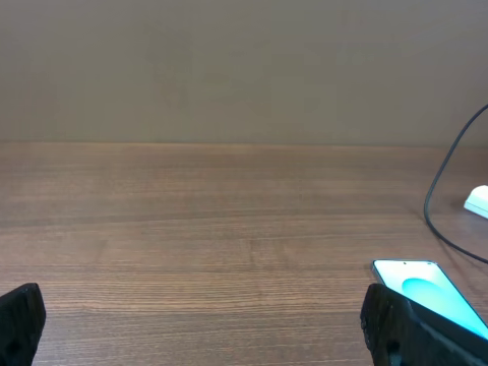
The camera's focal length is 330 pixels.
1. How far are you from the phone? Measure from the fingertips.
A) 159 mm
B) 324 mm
B
